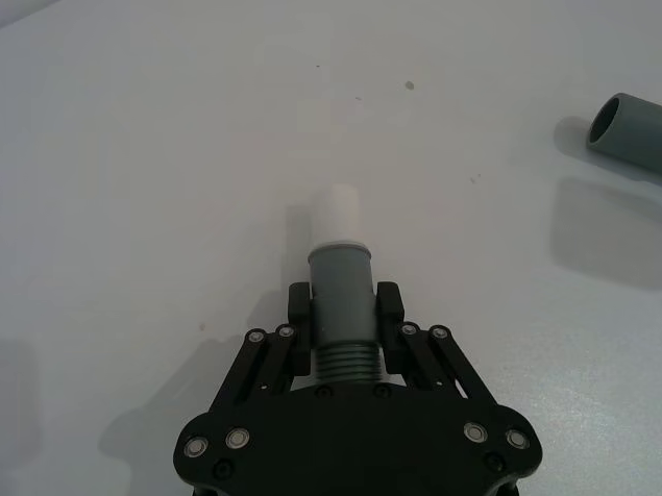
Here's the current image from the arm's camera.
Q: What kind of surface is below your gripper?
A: It's a plain, pale surface with a few small dark specks.
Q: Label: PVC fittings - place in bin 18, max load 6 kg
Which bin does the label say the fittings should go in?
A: Bin 18
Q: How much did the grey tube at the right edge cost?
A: I can't tell its price from a photo.
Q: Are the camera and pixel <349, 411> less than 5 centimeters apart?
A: Nope
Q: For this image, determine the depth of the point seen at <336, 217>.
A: Around 17.4 centimeters.
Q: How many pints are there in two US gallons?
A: 16 pints
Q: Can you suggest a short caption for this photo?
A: Black gripper holding a grey fitting
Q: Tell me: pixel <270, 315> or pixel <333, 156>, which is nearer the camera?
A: Pixel <270, 315> is closer to the camera.
